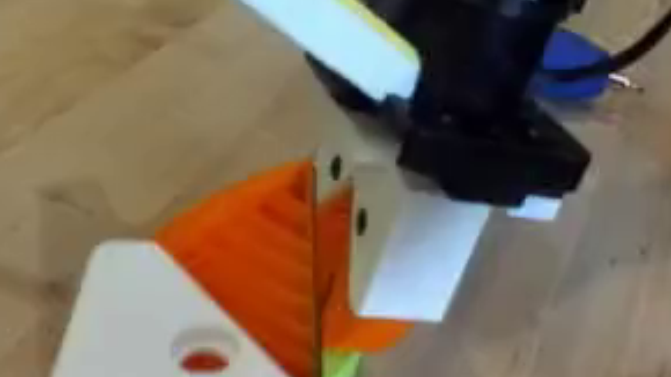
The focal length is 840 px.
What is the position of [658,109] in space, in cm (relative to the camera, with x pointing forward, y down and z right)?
(58.2, -5.4, 22.1)

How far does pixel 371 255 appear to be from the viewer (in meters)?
0.276

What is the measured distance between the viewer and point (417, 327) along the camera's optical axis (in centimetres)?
38.7

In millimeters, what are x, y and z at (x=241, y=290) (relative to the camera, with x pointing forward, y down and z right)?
(124, 15, -14)

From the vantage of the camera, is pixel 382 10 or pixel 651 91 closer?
pixel 382 10

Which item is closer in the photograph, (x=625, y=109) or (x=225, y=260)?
(x=225, y=260)

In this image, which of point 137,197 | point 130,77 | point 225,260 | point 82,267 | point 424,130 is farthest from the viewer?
point 130,77

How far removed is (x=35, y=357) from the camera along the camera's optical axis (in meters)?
0.342

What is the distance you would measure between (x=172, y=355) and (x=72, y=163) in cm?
35.5

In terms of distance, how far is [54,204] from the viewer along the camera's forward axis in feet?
1.355

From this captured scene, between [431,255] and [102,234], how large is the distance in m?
0.189

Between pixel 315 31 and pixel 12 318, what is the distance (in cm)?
20.3

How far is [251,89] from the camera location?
522 millimetres

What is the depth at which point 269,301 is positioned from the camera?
123 mm

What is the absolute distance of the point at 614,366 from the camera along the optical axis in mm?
388

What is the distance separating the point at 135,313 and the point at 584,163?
0.181 m

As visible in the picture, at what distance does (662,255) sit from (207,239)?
37.8 cm

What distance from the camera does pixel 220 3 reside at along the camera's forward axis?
23.80 inches

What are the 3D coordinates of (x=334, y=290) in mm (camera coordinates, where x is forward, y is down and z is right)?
(296, 35, -1)

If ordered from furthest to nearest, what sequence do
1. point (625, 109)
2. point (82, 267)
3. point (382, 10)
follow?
point (625, 109) → point (82, 267) → point (382, 10)

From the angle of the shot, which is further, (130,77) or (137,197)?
(130,77)

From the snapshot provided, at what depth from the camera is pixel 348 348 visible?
313 millimetres

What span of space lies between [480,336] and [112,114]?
0.240m
